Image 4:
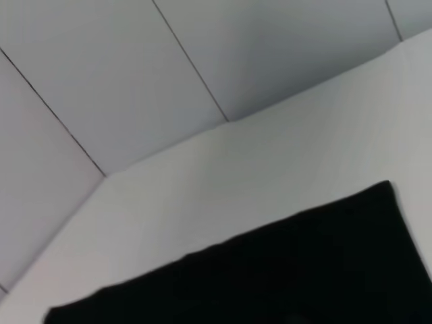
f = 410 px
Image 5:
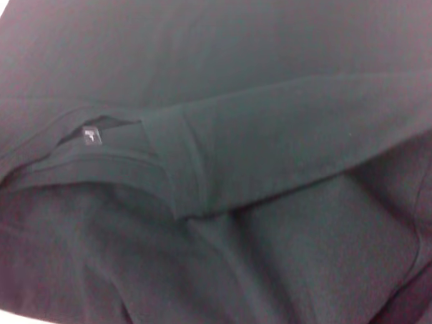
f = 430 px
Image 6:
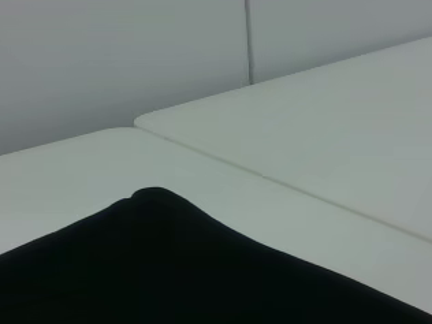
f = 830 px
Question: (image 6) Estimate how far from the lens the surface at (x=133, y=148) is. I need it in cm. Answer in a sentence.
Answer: The distance between the lens and the surface at (x=133, y=148) is 76.1 cm.

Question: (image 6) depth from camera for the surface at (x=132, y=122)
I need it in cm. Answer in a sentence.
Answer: Along the camera's viewing axis, the surface at (x=132, y=122) is 89.1 cm out.

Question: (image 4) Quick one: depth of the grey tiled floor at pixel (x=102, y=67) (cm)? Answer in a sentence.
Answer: Looking through the camera, the grey tiled floor at pixel (x=102, y=67) is about 95.1 cm away.

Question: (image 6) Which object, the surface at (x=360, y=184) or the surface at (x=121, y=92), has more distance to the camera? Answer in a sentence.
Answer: Depth comparison of the surface at (x=360, y=184) and the surface at (x=121, y=92): the farther is the surface at (x=121, y=92).

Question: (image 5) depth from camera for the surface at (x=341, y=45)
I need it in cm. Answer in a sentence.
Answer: In camera coordinates, the surface at (x=341, y=45) has a depth of 31.4 cm.

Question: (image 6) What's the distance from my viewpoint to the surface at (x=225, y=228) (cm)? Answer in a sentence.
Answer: The surface at (x=225, y=228) has a depth from the camera of 56.8 cm.

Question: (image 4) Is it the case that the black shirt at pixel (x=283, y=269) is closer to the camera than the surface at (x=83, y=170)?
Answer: Yes.

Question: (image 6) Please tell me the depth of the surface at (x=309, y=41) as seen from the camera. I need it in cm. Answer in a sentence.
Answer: The distance between the camera and the surface at (x=309, y=41) comes out to 99.3 cm.

